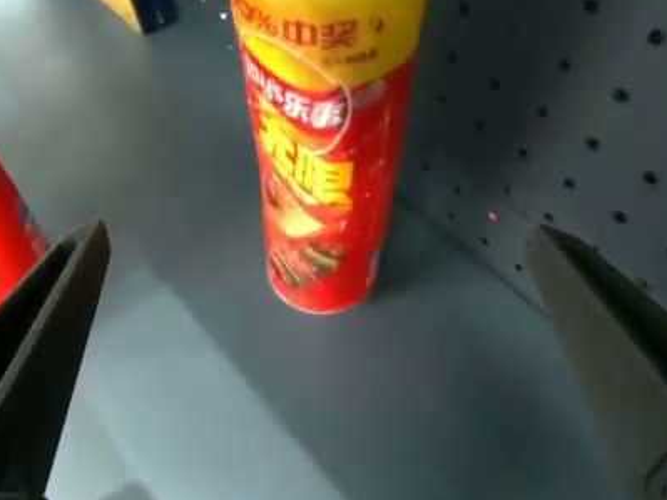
distance from camera to the point at [12, 265]? Use centimeters.
25.4 cm.
Which object, the point at [649, 447] or the upright can at pixel [321, 141], has more distance to the camera?
The upright can at pixel [321, 141].
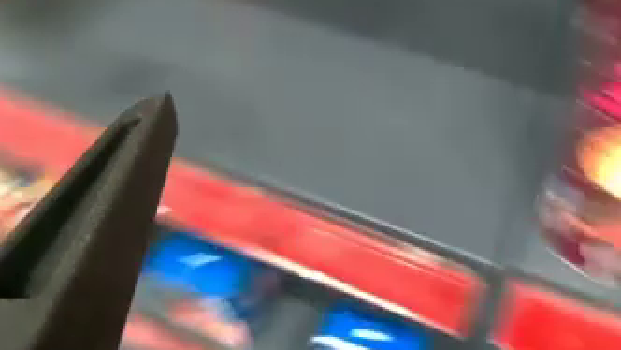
distance from camera to the red shelf edge strip at pixel [317, 257]? Use centimeters.
35.4 cm.
Which object, the point at [94, 27] or the point at [371, 105], has more distance to the camera?
The point at [94, 27].
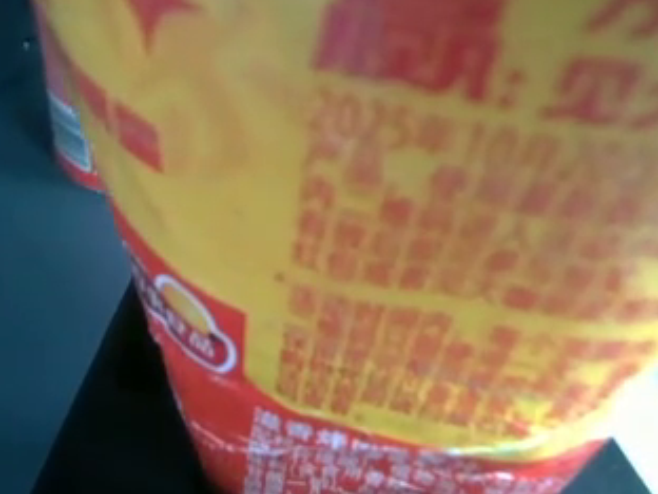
distance from camera to the point at [15, 102]? Use centimeters.
31.2 cm.
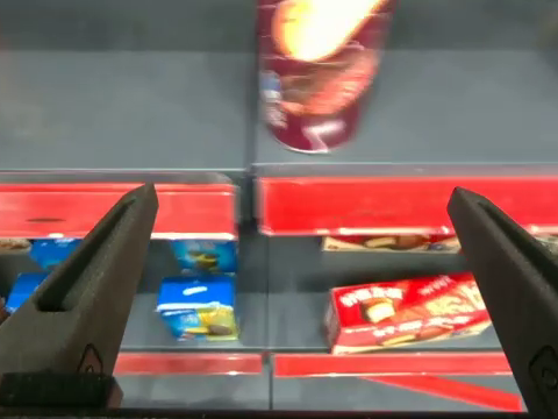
distance from camera to the point at [533, 383]? Use centimeters.
8.2 cm.
